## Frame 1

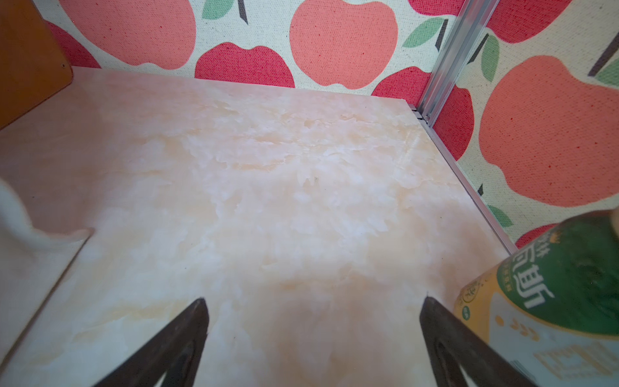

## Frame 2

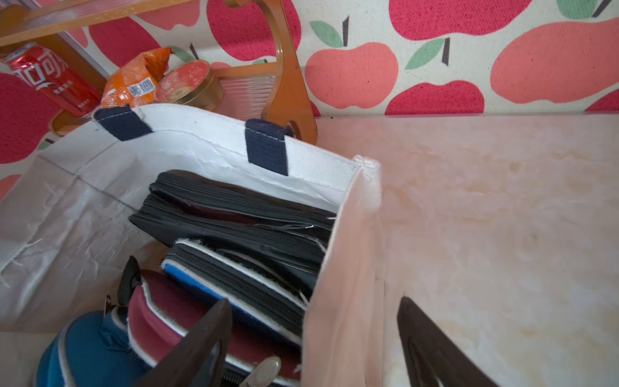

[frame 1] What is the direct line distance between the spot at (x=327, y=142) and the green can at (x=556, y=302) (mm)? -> Estimated: 243 mm.
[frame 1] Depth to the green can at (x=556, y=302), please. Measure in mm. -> Its depth is about 102 mm.
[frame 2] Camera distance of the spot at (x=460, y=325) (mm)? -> The camera is 273 mm from the spot at (x=460, y=325).
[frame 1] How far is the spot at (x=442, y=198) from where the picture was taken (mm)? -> The camera is 250 mm from the spot at (x=442, y=198).
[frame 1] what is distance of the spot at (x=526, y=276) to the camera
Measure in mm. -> Its depth is about 119 mm.
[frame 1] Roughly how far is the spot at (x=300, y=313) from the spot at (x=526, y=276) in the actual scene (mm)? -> Looks like 137 mm.
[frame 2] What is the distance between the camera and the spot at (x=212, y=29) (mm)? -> It's about 435 mm away.
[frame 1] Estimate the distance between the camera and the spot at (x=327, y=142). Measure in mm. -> About 297 mm from the camera.
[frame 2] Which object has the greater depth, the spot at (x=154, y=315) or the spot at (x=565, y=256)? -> The spot at (x=565, y=256) is the farther one.
